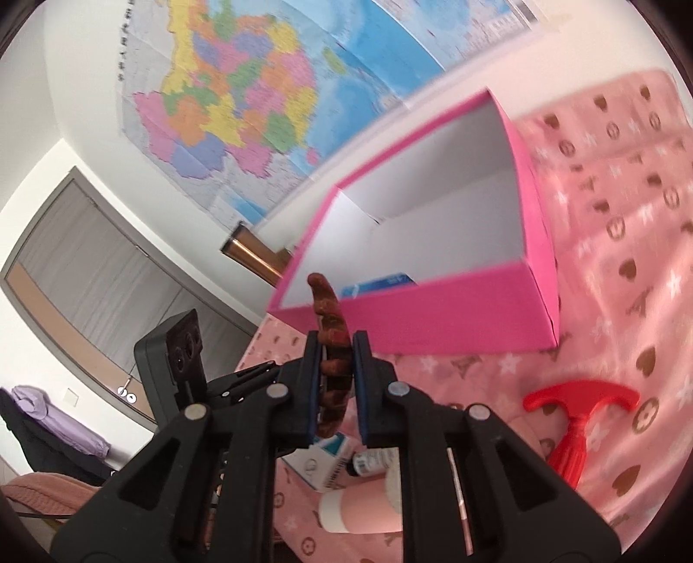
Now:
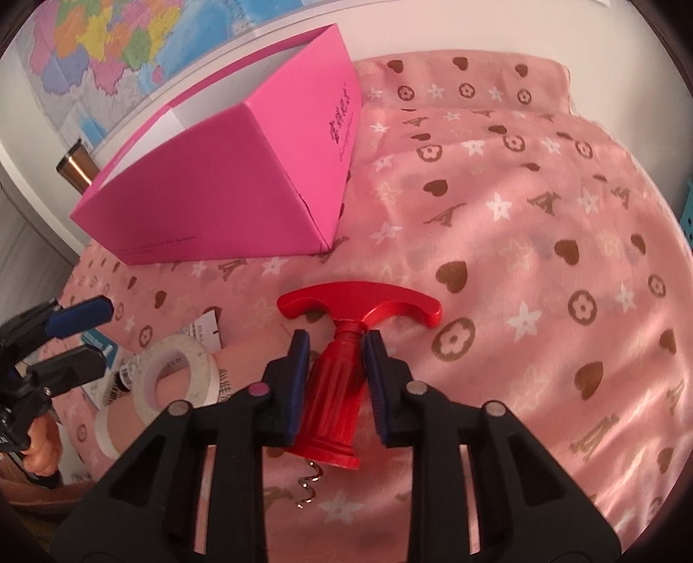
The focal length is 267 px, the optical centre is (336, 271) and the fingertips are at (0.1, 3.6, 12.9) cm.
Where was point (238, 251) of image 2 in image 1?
[469, 347]
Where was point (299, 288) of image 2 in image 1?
[540, 388]
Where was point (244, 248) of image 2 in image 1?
[475, 344]
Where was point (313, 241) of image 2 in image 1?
[547, 344]
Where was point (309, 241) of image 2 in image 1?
[545, 344]
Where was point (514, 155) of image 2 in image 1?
[674, 215]
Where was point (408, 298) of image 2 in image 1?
[621, 392]
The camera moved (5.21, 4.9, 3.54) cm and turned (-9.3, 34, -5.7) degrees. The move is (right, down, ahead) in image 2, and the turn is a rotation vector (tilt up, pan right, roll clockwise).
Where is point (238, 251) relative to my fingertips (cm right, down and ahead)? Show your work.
In image 1: (469, 347)
Lens distortion: too large to triangulate
Depth by eye ≈ 18.4 cm
Right of the camera ≈ -7.0 cm
Down from the camera ≈ -1.4 cm
From the fingertips = (right, down, depth) - fingertips = (-7.0, -1.4, 18.4) - (0.1, 3.6, 12.9) = (-7.1, -5.0, 5.5) cm
Between the fingers? no
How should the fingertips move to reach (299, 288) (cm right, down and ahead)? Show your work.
In image 1: (540, 388)
Lens distortion: too large to triangulate
Depth by eye ≈ 15.7 cm
Right of the camera = (x - centre x) * depth / focal length = (299 - 336) * 15.7 / 267 = -2.2 cm
Down from the camera = (y - centre y) * depth / focal length = (288 - 271) * 15.7 / 267 = 1.0 cm
From the fingertips = (right, down, depth) - fingertips = (-2.2, 1.0, 15.7) - (0.1, 3.6, 12.9) = (-2.3, -2.6, 2.8) cm
Between the fingers? no
